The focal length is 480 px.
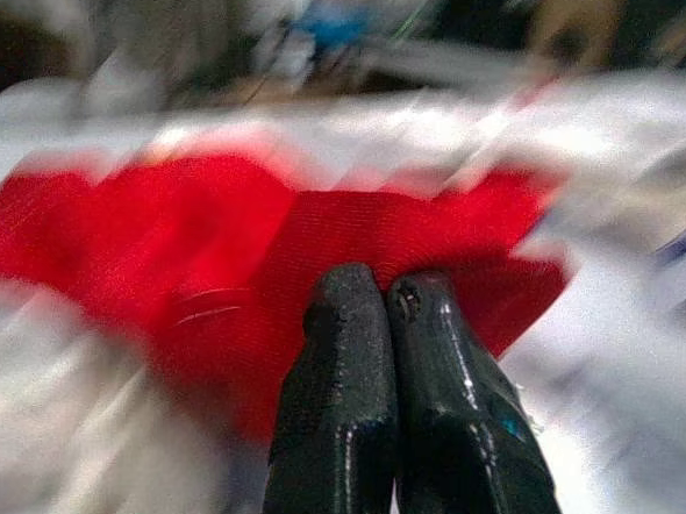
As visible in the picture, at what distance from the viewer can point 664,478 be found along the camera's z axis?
0.224 meters

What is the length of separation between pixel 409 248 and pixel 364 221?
0.49 inches

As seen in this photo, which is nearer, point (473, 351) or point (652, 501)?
point (473, 351)

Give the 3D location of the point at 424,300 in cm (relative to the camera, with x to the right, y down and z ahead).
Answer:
(1.3, 0.7, 7.5)

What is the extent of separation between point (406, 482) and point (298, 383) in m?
0.020

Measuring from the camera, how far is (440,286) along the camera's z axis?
0.261 feet

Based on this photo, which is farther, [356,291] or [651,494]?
[651,494]

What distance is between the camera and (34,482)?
0.587ft

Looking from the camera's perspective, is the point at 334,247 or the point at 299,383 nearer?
the point at 299,383

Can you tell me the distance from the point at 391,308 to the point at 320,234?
39mm

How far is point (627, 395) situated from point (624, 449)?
0.039 meters

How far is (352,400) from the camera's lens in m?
0.060

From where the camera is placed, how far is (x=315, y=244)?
115mm

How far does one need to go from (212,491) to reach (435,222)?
15.4 cm

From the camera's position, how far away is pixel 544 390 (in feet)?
0.813

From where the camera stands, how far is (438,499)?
60 millimetres

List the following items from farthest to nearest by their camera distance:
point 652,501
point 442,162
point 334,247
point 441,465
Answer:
1. point 442,162
2. point 652,501
3. point 334,247
4. point 441,465

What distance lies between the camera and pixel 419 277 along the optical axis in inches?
3.31

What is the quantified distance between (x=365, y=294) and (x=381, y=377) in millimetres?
18

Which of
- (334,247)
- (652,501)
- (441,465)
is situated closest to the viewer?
(441,465)

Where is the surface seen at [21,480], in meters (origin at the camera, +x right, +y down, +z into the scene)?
(-0.121, 0.084, 0.179)

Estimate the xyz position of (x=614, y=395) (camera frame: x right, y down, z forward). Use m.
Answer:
(0.151, 0.077, 0.264)

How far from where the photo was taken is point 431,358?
0.214 ft
